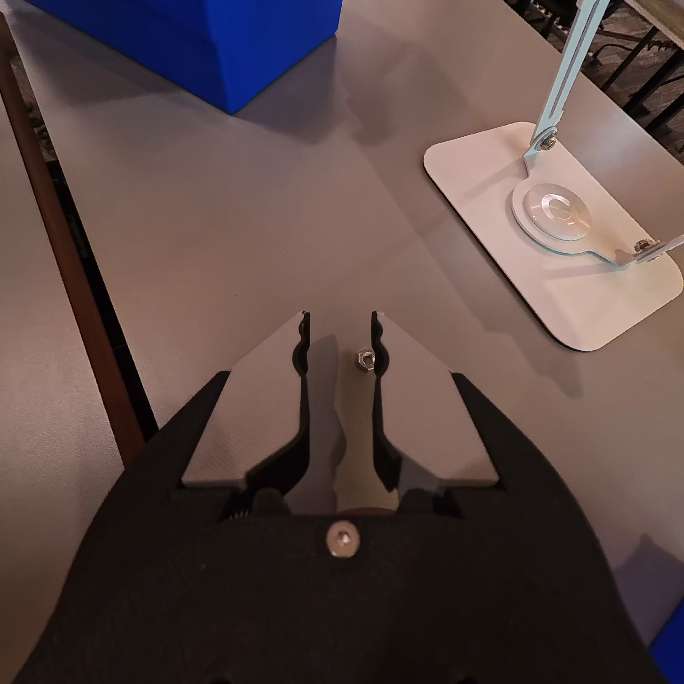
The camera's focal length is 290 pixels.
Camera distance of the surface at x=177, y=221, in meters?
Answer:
0.208 meters.
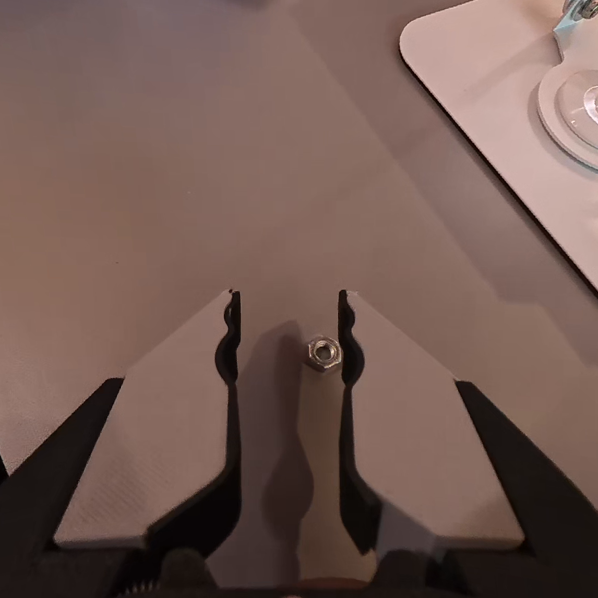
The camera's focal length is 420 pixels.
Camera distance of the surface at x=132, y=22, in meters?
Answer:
0.249 meters.
